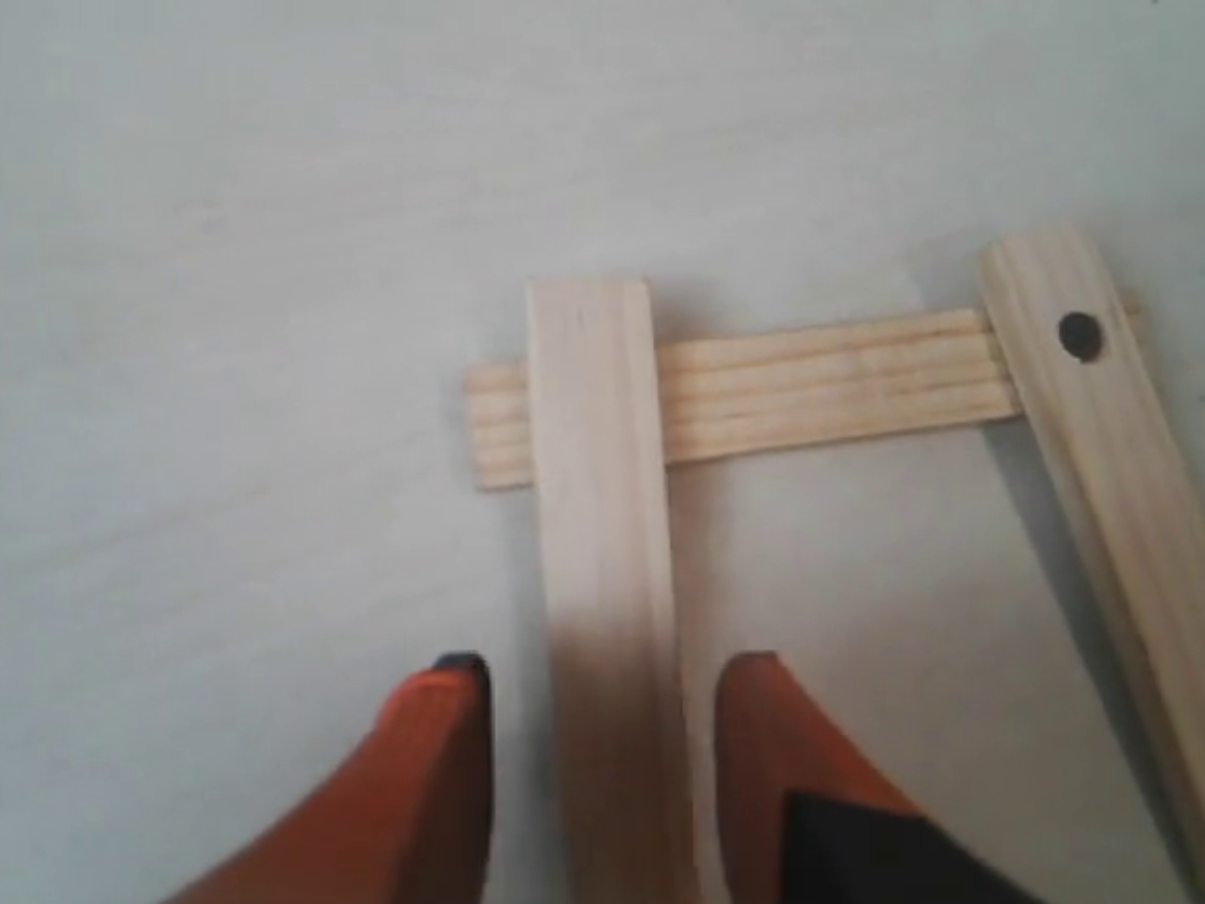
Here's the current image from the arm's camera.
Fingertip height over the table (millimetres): 20
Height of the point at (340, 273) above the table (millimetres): 0
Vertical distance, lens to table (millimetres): 142
